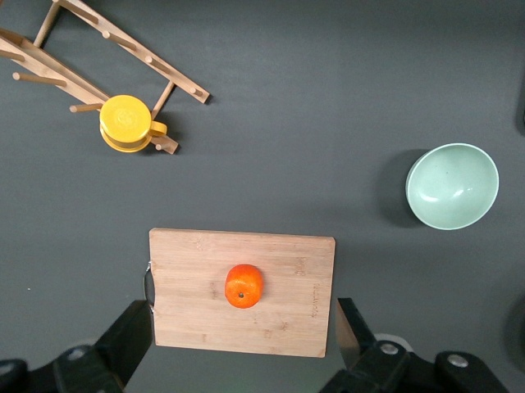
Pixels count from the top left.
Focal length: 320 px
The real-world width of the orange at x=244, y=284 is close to 63 mm.
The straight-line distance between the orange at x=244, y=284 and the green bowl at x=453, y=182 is 382 mm.
